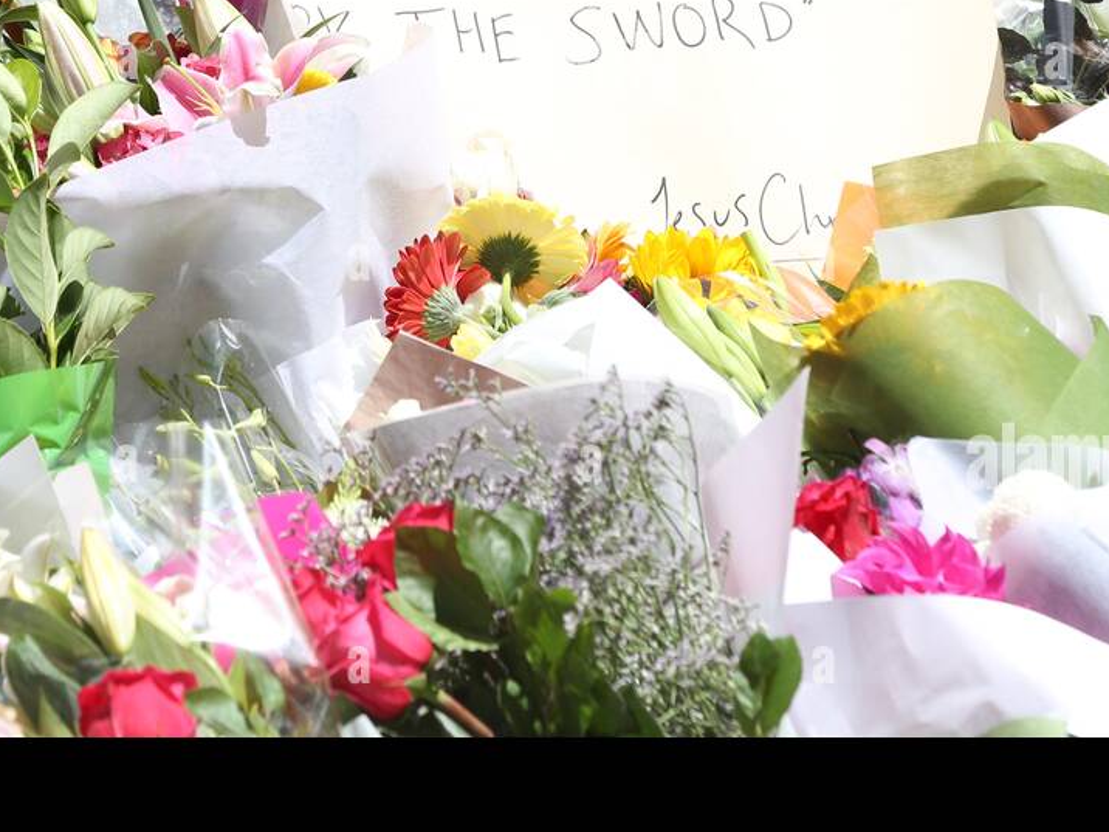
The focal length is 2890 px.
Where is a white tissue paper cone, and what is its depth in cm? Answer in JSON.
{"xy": [270, 220], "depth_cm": 189.3}
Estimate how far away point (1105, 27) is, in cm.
223.7
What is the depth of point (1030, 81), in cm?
221.4
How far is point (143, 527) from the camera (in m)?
1.696
